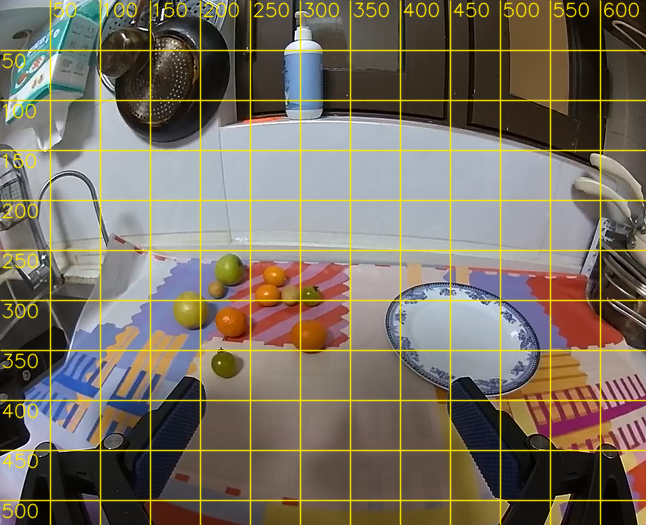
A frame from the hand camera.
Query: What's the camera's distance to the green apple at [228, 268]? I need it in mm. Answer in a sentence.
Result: The green apple at [228, 268] sits about 434 mm away.
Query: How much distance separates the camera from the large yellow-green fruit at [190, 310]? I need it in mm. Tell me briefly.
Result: Maybe 342 mm.
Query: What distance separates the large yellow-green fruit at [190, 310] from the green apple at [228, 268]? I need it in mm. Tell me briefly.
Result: Just about 107 mm.
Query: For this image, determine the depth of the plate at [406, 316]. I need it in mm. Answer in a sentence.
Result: It's roughly 369 mm from the lens.
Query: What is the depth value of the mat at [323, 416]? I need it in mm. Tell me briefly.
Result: Close to 250 mm.
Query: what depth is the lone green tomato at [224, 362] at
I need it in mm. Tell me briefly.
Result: Approximately 286 mm.
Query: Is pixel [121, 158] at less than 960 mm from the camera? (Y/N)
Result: Y
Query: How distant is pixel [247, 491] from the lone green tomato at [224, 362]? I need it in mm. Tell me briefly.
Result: Estimated: 140 mm.
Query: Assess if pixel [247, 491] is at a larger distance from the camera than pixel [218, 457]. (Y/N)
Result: N
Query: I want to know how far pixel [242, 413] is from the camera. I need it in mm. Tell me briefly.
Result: Looks like 251 mm.
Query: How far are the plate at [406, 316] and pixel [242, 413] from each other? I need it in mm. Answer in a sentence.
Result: The distance is about 236 mm.
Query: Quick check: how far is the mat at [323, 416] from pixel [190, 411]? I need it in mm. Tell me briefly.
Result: 194 mm
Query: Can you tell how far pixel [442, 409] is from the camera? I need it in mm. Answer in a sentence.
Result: The depth is 250 mm.
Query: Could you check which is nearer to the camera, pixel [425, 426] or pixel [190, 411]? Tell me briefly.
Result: Pixel [190, 411], by the look of it.
